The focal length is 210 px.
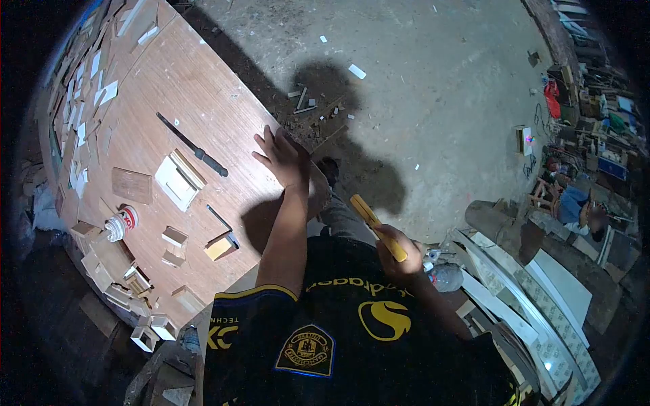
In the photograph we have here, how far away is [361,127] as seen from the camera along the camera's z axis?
1247 millimetres

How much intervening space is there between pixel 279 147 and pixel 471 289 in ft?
7.113

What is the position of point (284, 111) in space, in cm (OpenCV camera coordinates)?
(-31.1, -59.0, 111.7)

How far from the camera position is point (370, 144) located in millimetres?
1295

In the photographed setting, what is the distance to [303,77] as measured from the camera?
1049 millimetres

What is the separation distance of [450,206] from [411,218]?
0.429m

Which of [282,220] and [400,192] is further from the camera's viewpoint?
[400,192]

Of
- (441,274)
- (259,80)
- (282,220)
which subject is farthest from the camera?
(441,274)

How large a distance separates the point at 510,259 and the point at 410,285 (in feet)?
6.262

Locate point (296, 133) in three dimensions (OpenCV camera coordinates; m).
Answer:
(-0.238, -0.460, 1.179)

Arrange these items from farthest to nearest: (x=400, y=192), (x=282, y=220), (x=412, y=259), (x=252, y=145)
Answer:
(x=400, y=192), (x=252, y=145), (x=282, y=220), (x=412, y=259)

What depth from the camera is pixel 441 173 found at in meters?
1.474

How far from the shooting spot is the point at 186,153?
1.446 ft

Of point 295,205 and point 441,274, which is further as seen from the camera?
point 441,274

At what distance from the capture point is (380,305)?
0.294 meters

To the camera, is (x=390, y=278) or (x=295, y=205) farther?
(x=295, y=205)

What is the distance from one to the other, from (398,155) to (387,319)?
1.271m

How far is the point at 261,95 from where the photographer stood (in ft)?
3.517

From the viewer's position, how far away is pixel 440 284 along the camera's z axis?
1.554 m

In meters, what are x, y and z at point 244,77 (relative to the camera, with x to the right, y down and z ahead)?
(-0.568, -0.821, 1.005)

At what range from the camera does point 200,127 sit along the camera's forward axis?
428 mm

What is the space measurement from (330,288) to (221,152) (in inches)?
16.67

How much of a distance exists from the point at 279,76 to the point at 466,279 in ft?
7.757
